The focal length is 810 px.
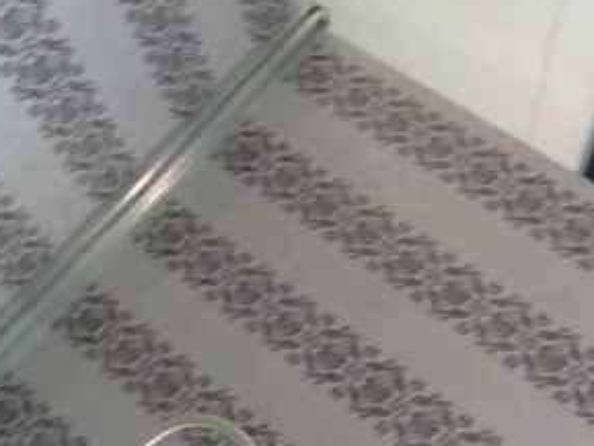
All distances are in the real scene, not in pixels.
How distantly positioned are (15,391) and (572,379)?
0.588 m

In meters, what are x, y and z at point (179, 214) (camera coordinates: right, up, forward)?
(-0.135, 0.008, 0.942)

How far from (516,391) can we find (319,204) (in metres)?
0.299

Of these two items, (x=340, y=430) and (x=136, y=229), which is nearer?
(x=340, y=430)

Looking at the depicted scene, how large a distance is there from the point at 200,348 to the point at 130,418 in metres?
0.104

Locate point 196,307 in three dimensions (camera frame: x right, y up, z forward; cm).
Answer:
(-11.1, -9.4, 88.6)

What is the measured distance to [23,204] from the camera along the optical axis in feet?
2.714

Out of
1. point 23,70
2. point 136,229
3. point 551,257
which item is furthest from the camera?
point 136,229

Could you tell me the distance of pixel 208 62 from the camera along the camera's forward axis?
0.948 m

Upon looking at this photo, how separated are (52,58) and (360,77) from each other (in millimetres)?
382

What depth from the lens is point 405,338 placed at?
83.9 cm

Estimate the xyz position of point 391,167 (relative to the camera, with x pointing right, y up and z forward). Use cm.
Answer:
(10.7, 6.1, 93.5)

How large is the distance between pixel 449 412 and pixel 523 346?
0.103 meters

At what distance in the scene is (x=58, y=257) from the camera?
0.902 m

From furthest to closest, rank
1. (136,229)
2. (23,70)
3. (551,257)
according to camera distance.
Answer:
1. (136,229)
2. (551,257)
3. (23,70)

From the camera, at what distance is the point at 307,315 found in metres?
0.866

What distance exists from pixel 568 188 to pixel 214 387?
0.438 m

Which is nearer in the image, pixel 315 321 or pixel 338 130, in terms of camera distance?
pixel 315 321

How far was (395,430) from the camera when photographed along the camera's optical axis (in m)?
0.796

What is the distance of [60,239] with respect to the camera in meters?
0.899

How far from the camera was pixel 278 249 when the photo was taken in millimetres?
906

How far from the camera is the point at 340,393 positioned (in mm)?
820
